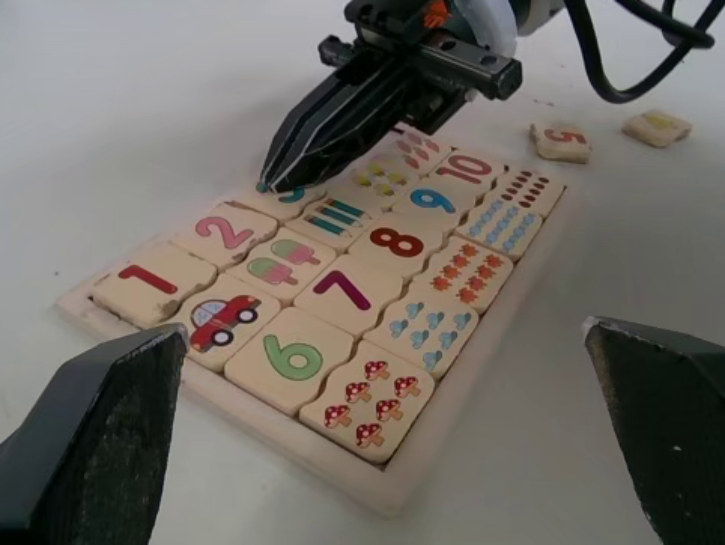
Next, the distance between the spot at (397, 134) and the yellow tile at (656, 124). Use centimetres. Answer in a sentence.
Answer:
The vector from the spot at (397, 134) to the yellow tile at (656, 124) has a length of 15.8 cm.
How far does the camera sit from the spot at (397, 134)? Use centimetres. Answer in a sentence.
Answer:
In this image, the depth of the spot at (397, 134) is roughly 30.4 cm.
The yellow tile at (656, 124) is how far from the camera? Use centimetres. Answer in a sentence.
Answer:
Measured from the camera, the yellow tile at (656, 124) is 34.8 cm away.
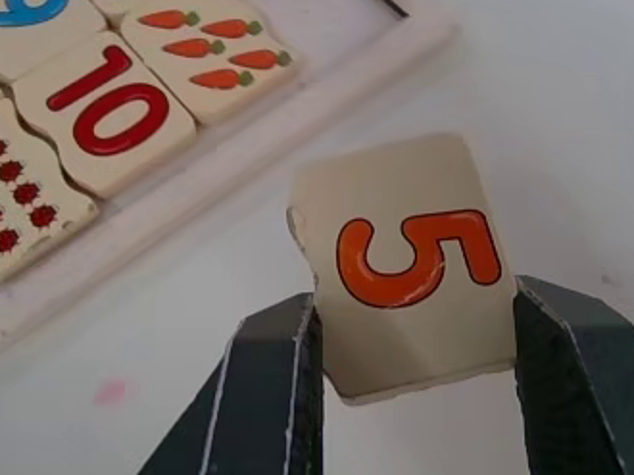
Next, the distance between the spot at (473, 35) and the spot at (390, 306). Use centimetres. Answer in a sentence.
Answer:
The vector from the spot at (473, 35) to the spot at (390, 306) has a length of 10.1 cm.
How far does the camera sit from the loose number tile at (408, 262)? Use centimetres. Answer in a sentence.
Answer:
In this image, the depth of the loose number tile at (408, 262) is roughly 9.9 cm.
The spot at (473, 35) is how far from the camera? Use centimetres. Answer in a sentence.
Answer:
Measured from the camera, the spot at (473, 35) is 17.7 cm away.
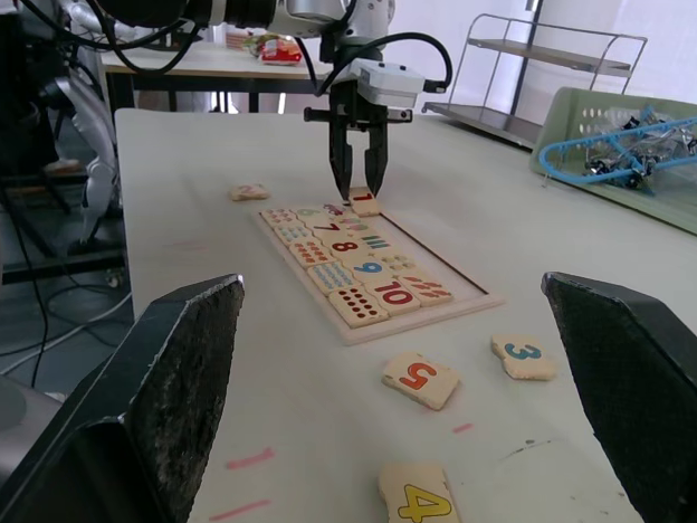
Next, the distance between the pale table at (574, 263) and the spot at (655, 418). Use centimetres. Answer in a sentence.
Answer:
The vector from the pale table at (574, 263) to the spot at (655, 418) has a length of 33.5 cm.
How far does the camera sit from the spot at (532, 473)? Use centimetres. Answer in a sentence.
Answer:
In this image, the depth of the spot at (532, 473) is roughly 18.6 cm.
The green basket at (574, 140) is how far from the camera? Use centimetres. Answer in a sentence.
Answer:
Measured from the camera, the green basket at (574, 140) is 56.8 cm away.
